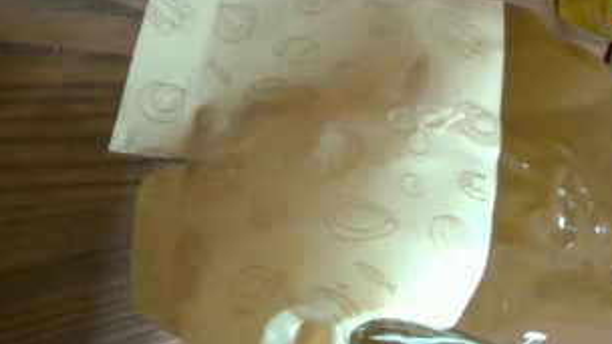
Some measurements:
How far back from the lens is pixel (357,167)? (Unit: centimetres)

8.7 cm.

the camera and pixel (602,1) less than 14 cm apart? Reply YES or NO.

NO.

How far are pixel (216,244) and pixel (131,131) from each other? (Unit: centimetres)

10.0 cm.

